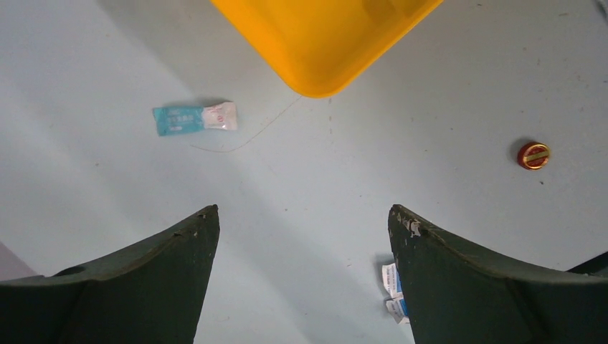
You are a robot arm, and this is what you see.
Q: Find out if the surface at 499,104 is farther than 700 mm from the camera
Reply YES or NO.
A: NO
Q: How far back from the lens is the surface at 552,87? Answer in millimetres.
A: The depth is 266 mm.
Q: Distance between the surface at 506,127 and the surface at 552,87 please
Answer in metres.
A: Just about 0.048 m.
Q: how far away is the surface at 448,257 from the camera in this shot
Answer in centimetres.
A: Around 8.7 cm.
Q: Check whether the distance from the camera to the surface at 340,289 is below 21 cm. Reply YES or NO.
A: NO
